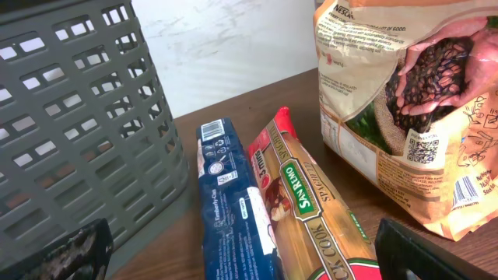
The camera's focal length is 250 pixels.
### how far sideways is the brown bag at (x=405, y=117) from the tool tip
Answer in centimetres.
Right by 12.6 centimetres

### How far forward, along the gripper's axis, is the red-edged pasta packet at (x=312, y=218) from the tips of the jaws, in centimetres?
10.6 centimetres

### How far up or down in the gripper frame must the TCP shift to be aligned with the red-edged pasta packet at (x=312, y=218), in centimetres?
Down by 8.8 centimetres

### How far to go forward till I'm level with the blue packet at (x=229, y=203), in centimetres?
11.7 centimetres

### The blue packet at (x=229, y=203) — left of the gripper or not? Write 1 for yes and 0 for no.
1

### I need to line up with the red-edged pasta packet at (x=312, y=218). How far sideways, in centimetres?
Right by 5.9 centimetres

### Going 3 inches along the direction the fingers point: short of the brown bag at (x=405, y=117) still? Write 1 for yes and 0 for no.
1

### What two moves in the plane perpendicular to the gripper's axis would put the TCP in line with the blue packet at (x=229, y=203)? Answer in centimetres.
Left by 1.6 centimetres, then down by 8.1 centimetres

